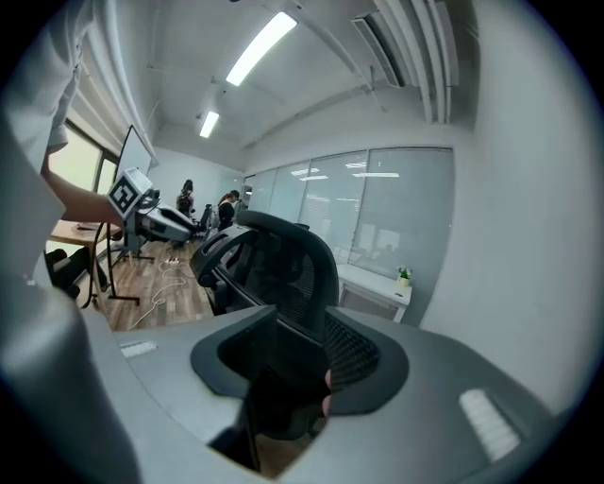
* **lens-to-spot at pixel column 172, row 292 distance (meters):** 1.3
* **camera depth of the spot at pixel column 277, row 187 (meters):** 3.0
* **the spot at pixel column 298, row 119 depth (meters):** 2.7
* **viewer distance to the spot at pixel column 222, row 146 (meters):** 3.7
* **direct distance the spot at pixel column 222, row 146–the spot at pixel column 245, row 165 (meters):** 1.0
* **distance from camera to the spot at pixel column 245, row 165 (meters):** 4.3
